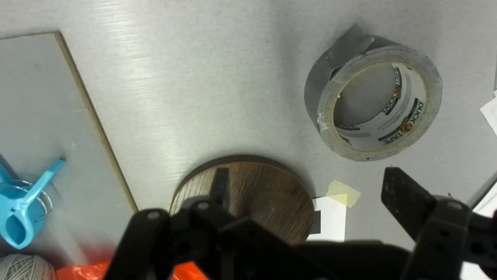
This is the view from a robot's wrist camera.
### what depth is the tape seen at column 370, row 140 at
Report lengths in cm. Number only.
26.2

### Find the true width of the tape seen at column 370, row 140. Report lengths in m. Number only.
0.107

